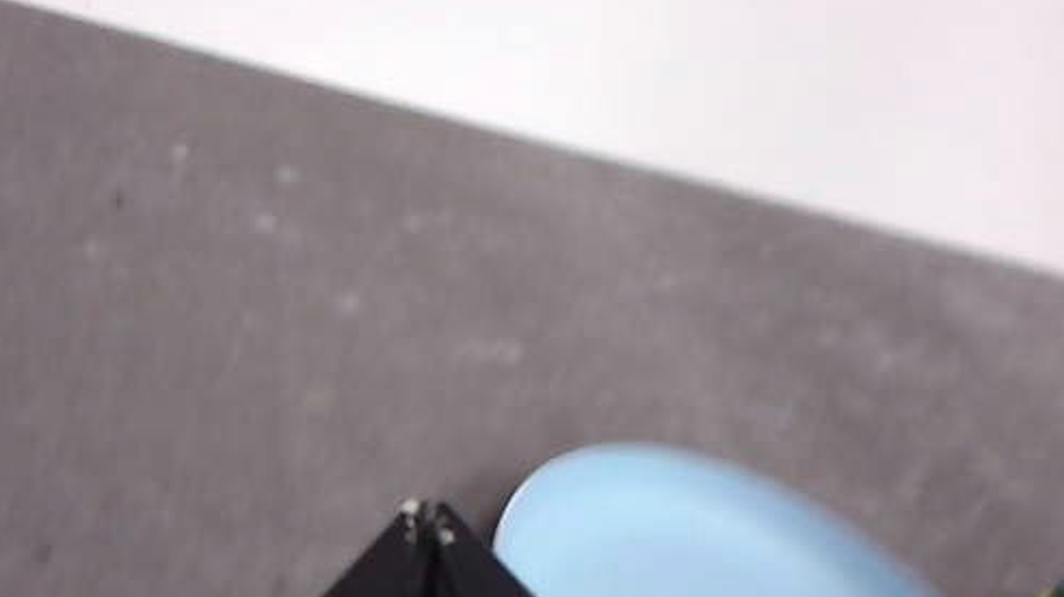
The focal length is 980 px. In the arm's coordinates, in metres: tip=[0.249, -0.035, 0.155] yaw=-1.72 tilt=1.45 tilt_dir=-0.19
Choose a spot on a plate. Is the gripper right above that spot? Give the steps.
Plate: pixel (734, 585)
Where the gripper would land: below the picture
Error right in the picture ~ 0.173 m
Error up in the picture ~ 0.195 m
Picture right, in the arm's axes = (cos(yaw), sin(yaw)) = (cos(-1.72), sin(-1.72)) = (-0.149, -0.989)
Picture up, in the arm's axes = (-sin(yaw), cos(yaw)) = (0.989, -0.149)
Move = error right * picture right + error up * picture up = 0.173 * (-0.149, -0.989) + 0.195 * (0.989, -0.149) = (0.167, -0.200) m
Goal = tip + move = (0.249, -0.035) + (0.167, -0.200) = (0.416, -0.235) m
Length of the move = sqrt(0.167**2 + (-0.200)**2) = 0.261 m
Lined up (within 0.02 m)? 0.261 >= 0.02, so no
